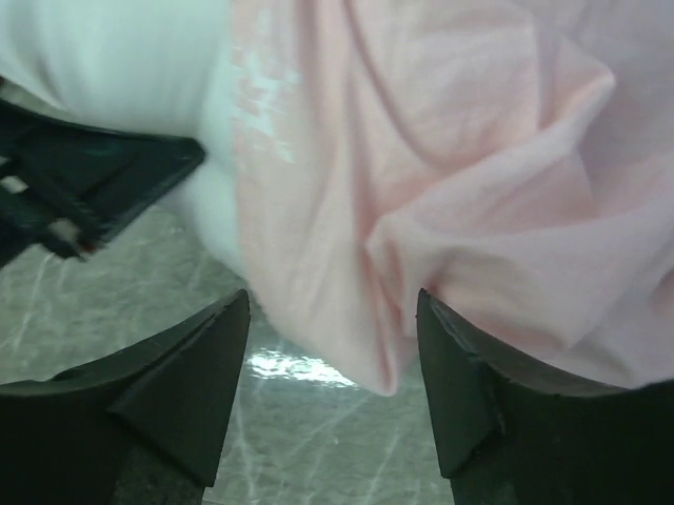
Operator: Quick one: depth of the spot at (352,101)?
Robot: 7.2 in.
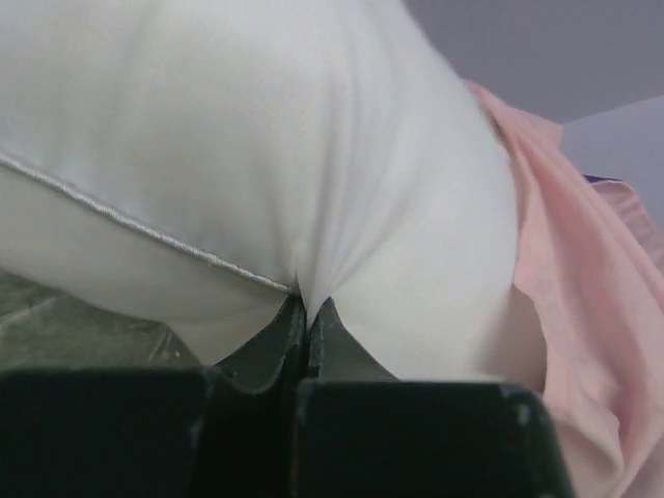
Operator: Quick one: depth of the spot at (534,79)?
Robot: 25.8 in.
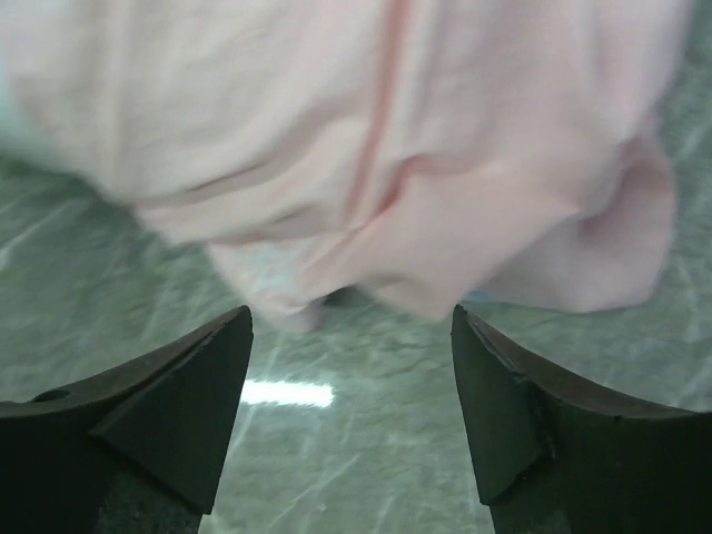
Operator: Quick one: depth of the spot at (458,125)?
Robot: 6.6 in.
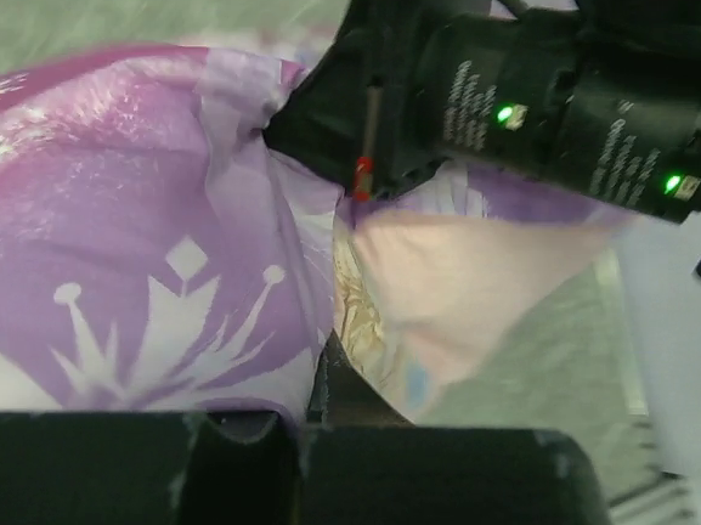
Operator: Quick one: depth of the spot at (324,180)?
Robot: 9.9 in.
